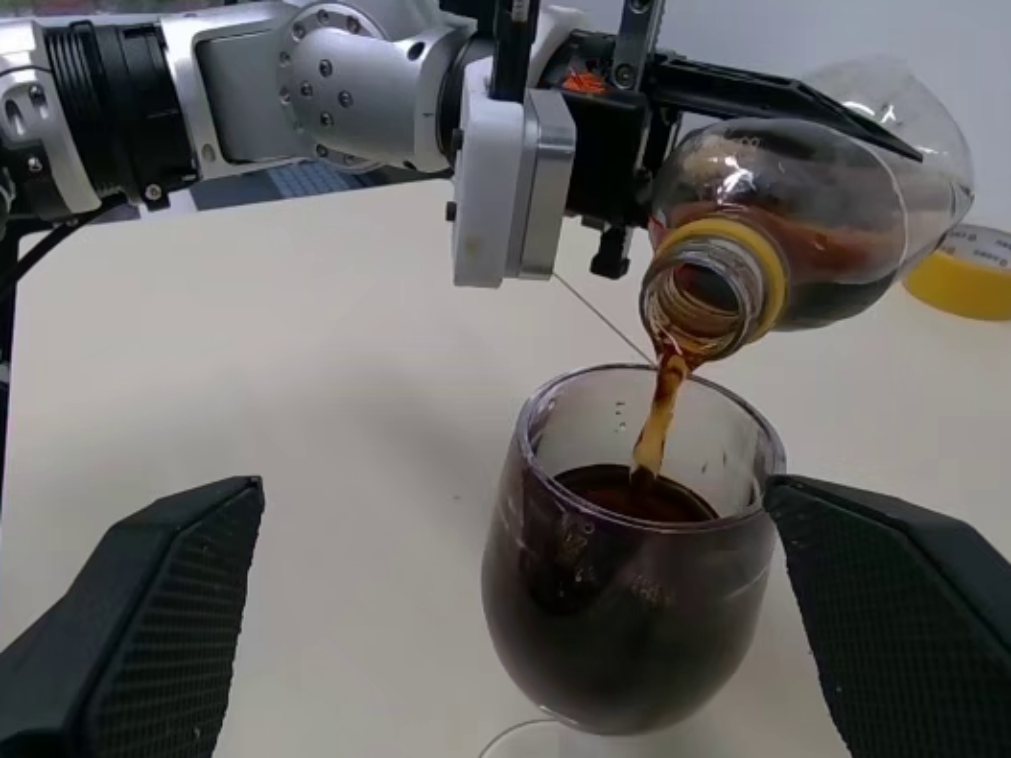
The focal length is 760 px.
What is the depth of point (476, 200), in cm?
19.3
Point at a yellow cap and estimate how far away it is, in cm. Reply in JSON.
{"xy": [987, 273], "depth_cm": 52.4}
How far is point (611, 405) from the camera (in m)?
0.195
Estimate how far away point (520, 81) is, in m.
0.187
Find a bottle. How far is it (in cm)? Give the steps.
Position in the image: (785, 221)
Edge pixels: (749, 119), (846, 317)
Size in the image = sqrt((846 - 749)**2 + (317 - 119)**2) = 220 px
Real size ~ 4.8 cm
Depth = focal length * real size / size in the image = 760 * 4.8 / 220 = 16.6 cm
